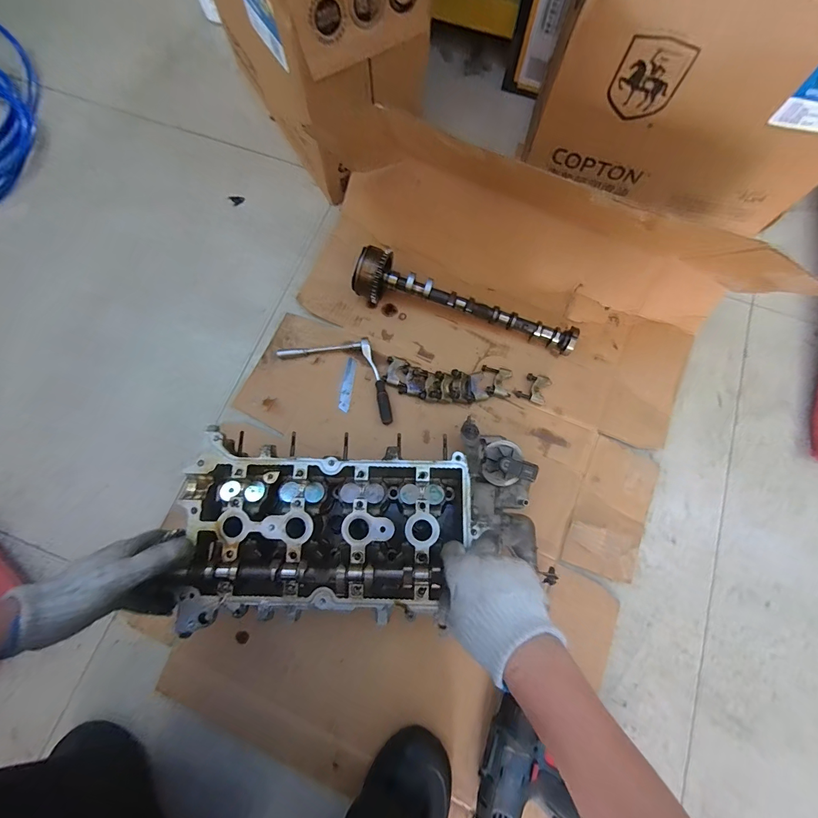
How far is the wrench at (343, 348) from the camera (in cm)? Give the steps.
Edge pixels: (278, 350), (392, 423)
Real span across the view ~ 22.6 cm
Span in pixels = sqrt((392 - 278)**2 + (423 - 350)**2) = 135 px
Focal length ~ 370 px
Depth = focal length * real span / span in pixels = 370 * 22.6 / 135 = 61.9 cm
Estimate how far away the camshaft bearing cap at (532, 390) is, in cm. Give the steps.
Edge pixels: (513, 391), (544, 402)
Real span across the view ~ 5.4 cm
Span in pixels = sqrt((544 - 513)**2 + (402 - 391)**2) = 33 px
Depth = focal length * real span / span in pixels = 370 * 5.4 / 33 = 60.5 cm
